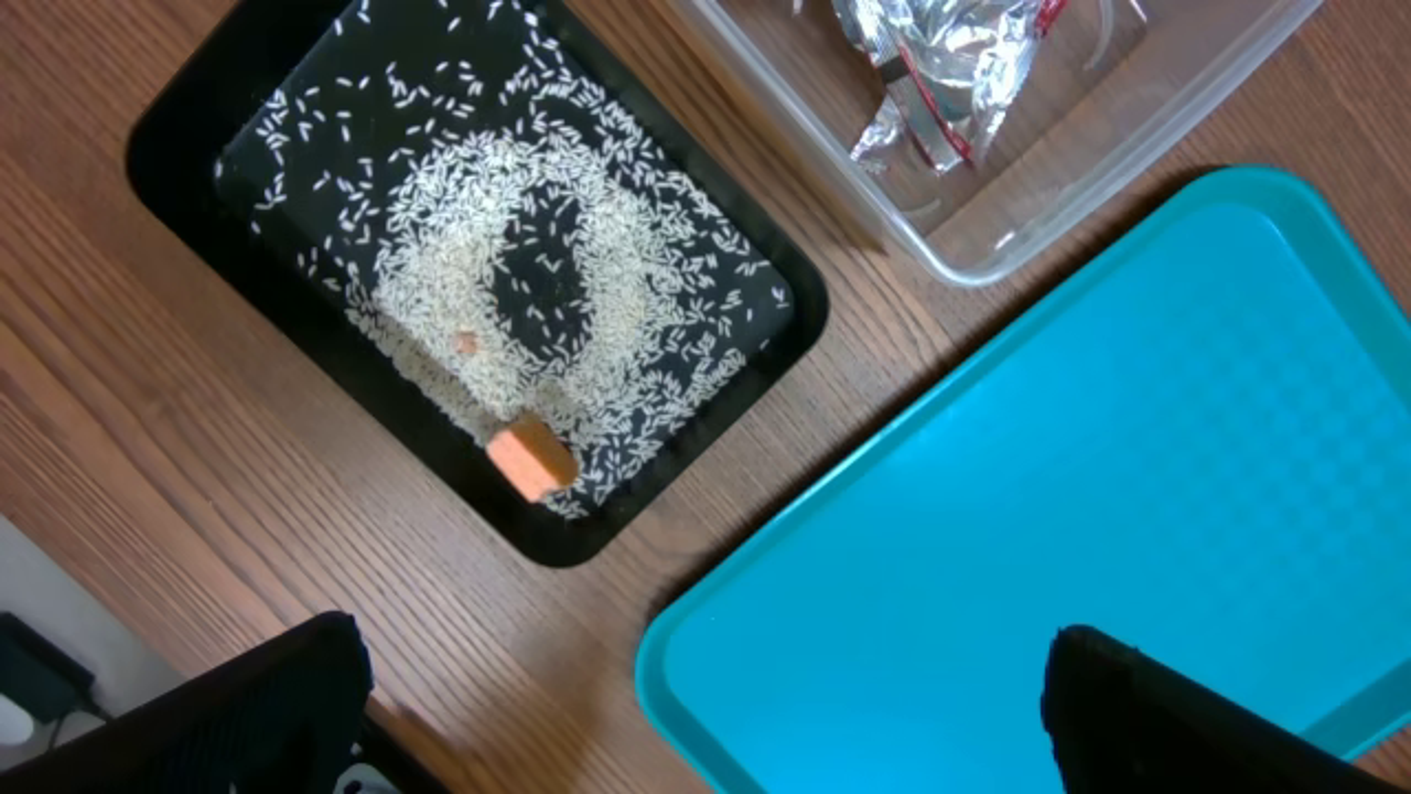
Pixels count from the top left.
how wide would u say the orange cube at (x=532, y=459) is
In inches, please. 1.5
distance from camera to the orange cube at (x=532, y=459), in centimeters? 32.3
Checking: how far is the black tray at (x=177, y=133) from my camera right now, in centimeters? 31.1
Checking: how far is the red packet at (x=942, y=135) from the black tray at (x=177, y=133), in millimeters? 338
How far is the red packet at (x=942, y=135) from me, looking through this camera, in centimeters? 32.0
